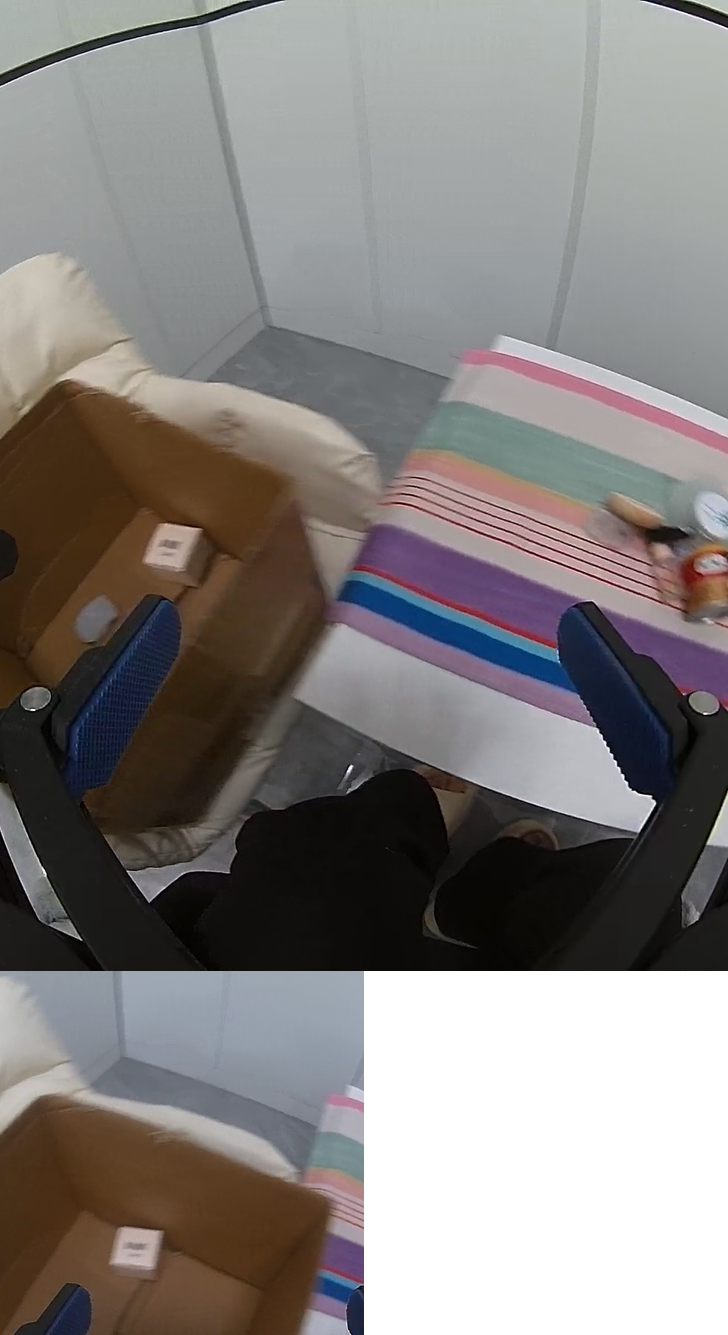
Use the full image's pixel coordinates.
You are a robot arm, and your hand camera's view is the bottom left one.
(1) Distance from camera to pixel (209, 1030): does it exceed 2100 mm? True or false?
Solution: false
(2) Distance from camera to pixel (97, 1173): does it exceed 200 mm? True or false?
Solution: true
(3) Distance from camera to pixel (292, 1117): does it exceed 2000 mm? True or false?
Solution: false
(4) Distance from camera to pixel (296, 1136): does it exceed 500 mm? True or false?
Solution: true
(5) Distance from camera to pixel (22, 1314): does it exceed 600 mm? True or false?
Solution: false
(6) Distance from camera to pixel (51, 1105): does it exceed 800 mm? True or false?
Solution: false
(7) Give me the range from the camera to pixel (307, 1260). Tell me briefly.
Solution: 246 mm from the camera.
